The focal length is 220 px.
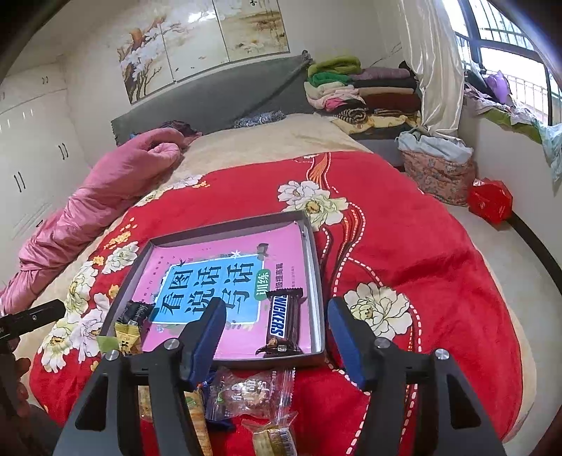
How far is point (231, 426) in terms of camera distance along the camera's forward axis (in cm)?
14.6

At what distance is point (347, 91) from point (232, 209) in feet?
4.86

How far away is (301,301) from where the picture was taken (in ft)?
0.78

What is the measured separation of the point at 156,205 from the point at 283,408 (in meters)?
0.60

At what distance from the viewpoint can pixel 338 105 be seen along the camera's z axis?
4.224ft

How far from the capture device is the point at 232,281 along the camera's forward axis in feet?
0.93

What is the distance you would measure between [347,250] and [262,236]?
0.451ft

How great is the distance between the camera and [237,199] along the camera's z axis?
479 mm

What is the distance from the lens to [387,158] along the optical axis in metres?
1.33

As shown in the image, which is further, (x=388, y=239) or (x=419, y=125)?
(x=419, y=125)

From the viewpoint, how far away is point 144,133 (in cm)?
98.8

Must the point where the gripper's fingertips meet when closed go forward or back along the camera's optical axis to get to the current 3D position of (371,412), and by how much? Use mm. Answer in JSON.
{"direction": "back", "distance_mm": 84}

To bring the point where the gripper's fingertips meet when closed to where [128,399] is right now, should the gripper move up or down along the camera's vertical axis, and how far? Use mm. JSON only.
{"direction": "down", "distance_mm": 18}

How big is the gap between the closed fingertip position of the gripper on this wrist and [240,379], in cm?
10.4

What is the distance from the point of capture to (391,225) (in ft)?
0.94

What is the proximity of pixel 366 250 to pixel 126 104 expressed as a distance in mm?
2735

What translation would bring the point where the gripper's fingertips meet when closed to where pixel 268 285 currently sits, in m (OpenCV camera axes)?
(-0.014, 0.014, 0.140)

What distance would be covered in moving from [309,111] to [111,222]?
1795 millimetres

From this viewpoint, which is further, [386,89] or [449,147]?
[386,89]

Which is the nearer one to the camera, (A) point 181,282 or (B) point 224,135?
(A) point 181,282

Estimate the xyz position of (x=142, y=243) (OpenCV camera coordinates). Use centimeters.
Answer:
(-30.2, -0.5, 41.1)

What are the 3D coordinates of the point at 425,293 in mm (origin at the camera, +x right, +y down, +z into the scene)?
(177, 58, 212)

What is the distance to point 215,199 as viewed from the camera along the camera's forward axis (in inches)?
19.90

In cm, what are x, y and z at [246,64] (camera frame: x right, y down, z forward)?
(-30.5, -171.7, 149.4)

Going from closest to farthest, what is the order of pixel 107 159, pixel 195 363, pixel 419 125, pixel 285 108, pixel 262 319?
pixel 195 363 → pixel 262 319 → pixel 107 159 → pixel 419 125 → pixel 285 108

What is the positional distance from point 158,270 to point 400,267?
375mm

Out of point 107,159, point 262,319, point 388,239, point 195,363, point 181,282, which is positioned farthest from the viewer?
point 107,159
